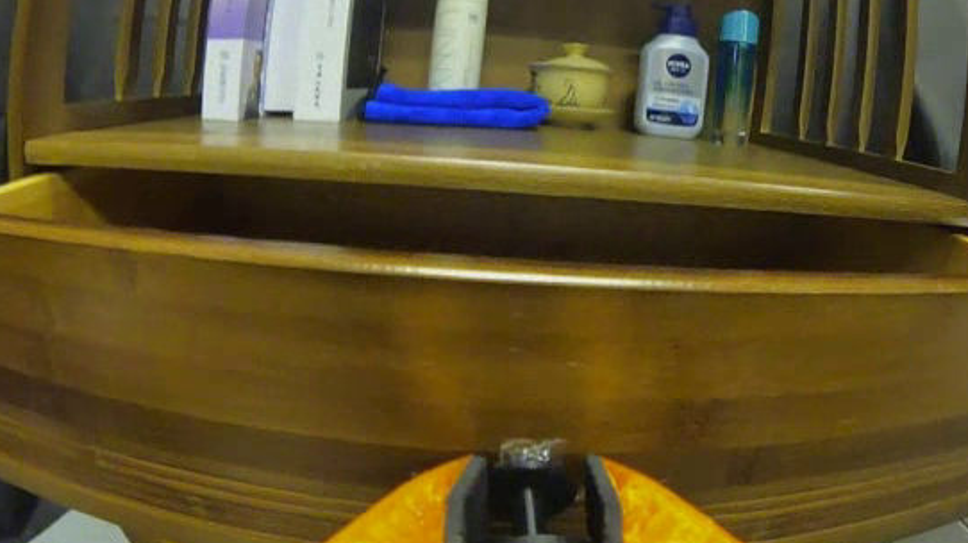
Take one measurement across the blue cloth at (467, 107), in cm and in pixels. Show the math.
Actual span ≈ 13.2 cm
Endpoints: (365, 101), (547, 112)
Span in the image = √((547 − 365)² + (112 − 101)²) = 182 px
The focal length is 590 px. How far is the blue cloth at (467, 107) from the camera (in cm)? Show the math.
Distance from the camera = focal length × actual span / span in the image = 590 × 13.2 / 182 = 42.8 cm
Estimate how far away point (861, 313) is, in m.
0.143
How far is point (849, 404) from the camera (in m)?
0.151
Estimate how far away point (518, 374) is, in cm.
13.9
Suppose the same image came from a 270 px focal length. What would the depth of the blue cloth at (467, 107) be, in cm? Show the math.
Distance from the camera = focal length × actual span / span in the image = 270 × 13.2 / 182 = 19.6 cm
